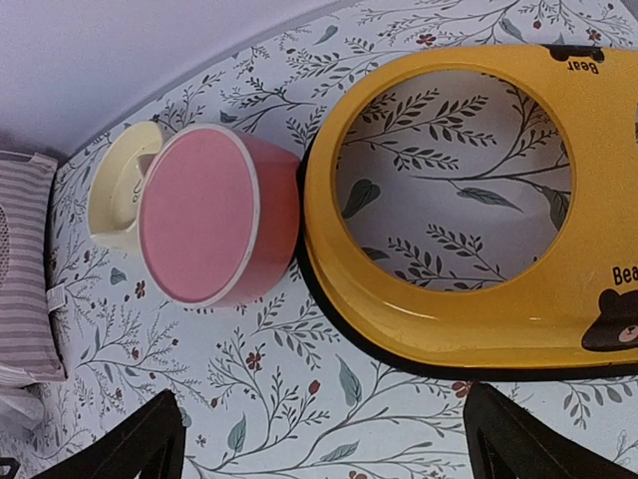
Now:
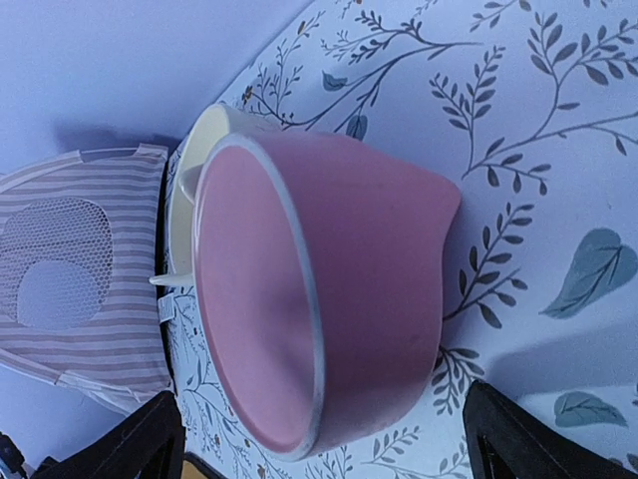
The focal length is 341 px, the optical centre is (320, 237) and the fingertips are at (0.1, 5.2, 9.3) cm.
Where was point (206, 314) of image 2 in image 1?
[145, 241]
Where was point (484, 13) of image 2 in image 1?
[320, 89]
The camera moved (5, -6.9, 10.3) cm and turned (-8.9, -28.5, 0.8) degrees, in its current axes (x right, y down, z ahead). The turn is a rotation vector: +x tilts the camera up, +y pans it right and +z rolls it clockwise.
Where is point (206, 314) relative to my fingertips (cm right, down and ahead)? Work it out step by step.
In image 1: (145, 241)
Lens distortion: too large to triangulate
Depth ≈ 15.6 cm
Right of the camera ≈ -5.5 cm
Down from the camera ≈ 3.8 cm
Offset = (right, down, depth) - fingertips = (-5.5, 3.8, 15.6) - (0.1, 5.2, 9.3) = (-5.6, -1.4, 6.3) cm
Between the fingers? no
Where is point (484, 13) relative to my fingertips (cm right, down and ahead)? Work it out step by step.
In image 1: (320, 89)
Lens distortion: too large to triangulate
Depth ≈ 10.4 cm
Right of the camera ≈ 6.5 cm
Down from the camera ≈ -8.9 cm
Offset = (right, down, depth) - fingertips = (6.5, -8.9, 10.4) - (0.1, 5.2, 9.3) = (6.4, -14.1, 1.1) cm
Between the fingers? no
